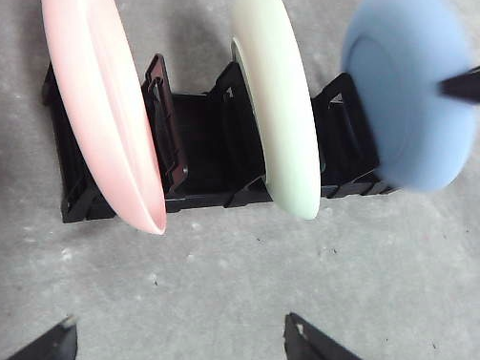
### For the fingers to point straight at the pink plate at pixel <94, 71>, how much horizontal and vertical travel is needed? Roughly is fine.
43 mm left and 67 mm up.

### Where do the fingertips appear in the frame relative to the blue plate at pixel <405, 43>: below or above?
Below.

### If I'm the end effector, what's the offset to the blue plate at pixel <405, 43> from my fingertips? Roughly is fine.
184 mm right, 86 mm up and 285 mm forward.

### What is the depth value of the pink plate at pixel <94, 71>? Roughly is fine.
212 mm.

